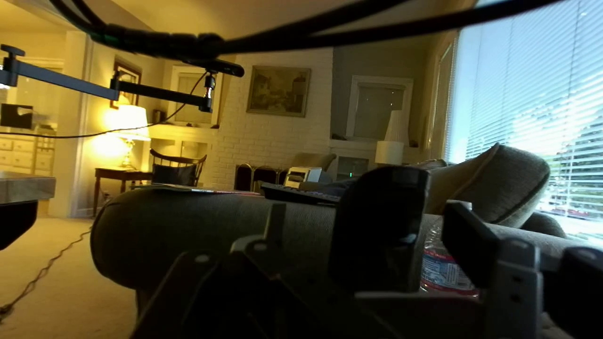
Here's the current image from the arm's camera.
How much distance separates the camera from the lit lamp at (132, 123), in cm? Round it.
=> Around 428 cm.
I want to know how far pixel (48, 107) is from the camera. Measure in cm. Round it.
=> About 381 cm.
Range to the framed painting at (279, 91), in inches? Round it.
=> Estimated at 158 in.
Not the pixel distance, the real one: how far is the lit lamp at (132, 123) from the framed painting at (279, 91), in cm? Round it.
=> That's roughly 188 cm.
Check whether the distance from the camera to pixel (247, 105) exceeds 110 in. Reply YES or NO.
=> YES
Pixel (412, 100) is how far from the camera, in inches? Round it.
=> Somewhere near 160 in.
